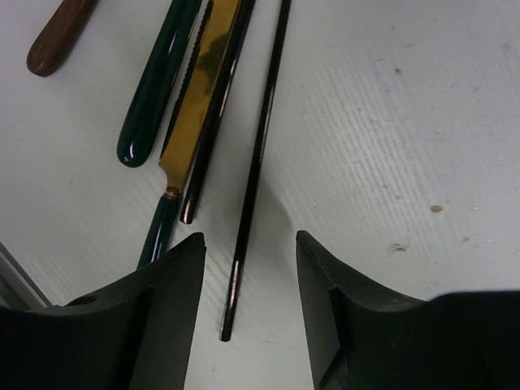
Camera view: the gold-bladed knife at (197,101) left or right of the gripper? left
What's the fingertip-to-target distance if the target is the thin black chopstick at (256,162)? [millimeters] approx. 36 millimeters
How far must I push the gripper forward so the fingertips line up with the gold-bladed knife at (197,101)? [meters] approx. 0.047 meters
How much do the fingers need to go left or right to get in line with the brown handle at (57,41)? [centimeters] 8.3 centimeters left
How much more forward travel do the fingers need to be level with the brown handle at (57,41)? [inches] approx. 2.3 inches
